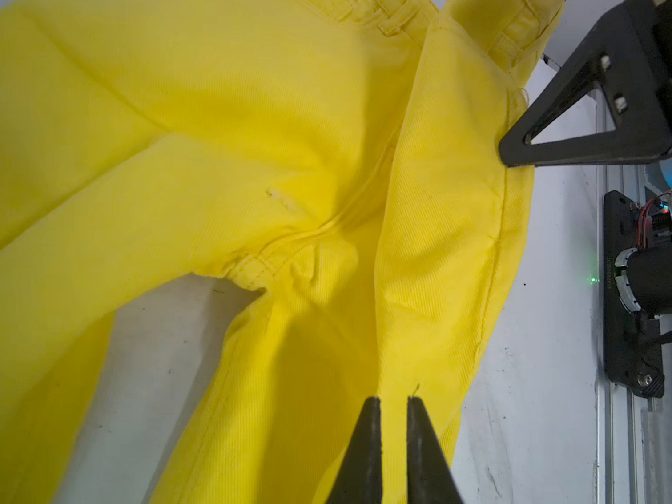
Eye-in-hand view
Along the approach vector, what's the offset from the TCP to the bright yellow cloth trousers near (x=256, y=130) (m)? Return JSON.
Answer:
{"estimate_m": 0.123}
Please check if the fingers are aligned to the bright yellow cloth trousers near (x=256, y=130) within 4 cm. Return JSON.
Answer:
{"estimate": false}
